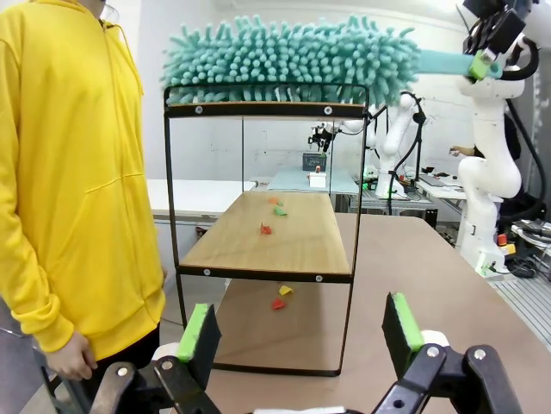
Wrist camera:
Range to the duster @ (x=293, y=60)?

28.4cm.

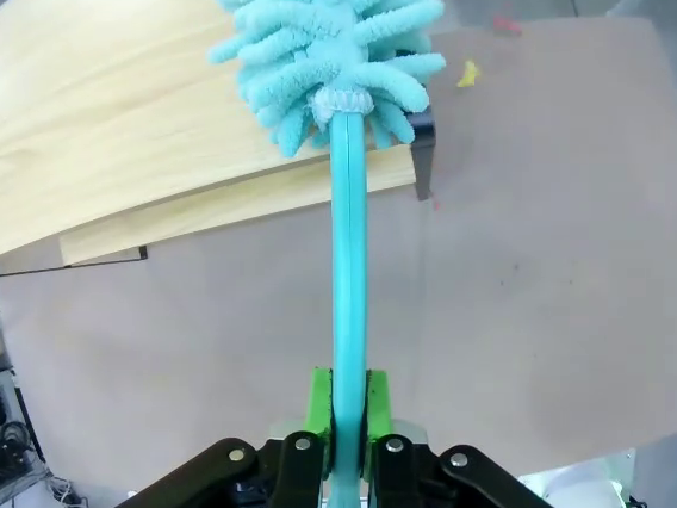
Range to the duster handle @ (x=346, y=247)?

12.7cm.

